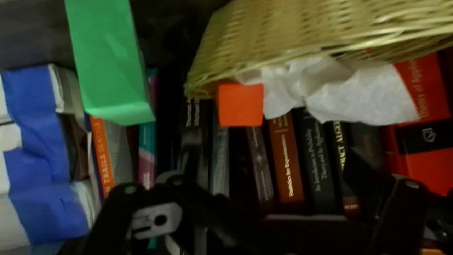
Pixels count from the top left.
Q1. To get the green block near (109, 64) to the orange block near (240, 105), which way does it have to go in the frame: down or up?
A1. down

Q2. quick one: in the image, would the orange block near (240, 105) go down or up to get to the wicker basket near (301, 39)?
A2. up

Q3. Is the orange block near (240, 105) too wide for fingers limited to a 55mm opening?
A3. Nope

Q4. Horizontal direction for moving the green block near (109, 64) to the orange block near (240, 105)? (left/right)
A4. right

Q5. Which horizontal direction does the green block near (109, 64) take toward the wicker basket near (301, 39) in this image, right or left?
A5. right

